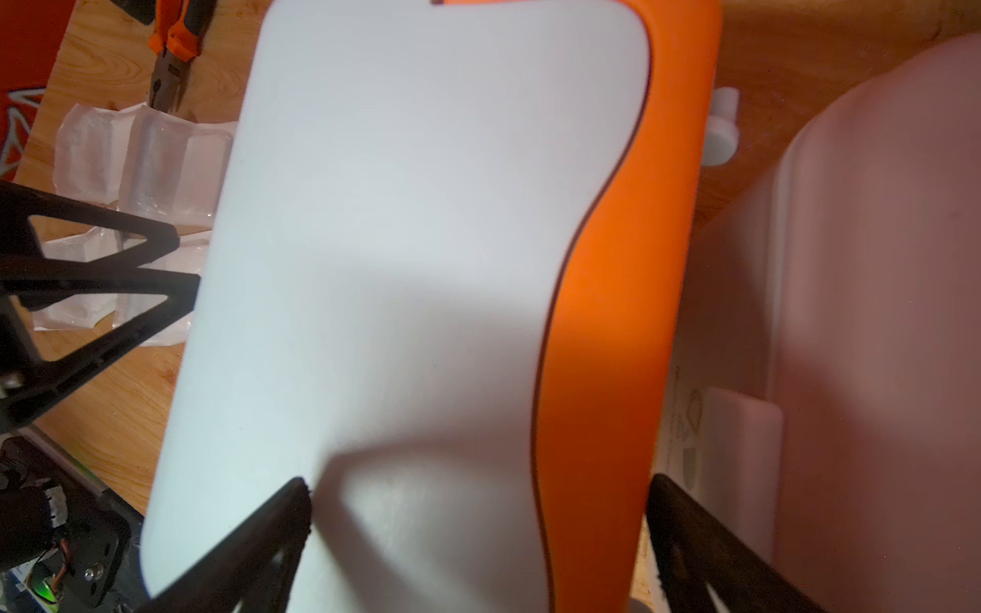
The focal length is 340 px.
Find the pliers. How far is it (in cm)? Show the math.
Position in the image: (168, 71)
Edges: (149, 46), (194, 57)
Span in the image = sqrt((194 - 149)^2 + (57 - 46)^2) = 46 px
Real span: about 4.8 cm
Distance = focal length * real span / span in the image = 340 * 4.8 / 46 = 35.5 cm
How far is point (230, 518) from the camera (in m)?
0.100
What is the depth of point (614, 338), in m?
0.077
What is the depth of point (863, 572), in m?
0.069
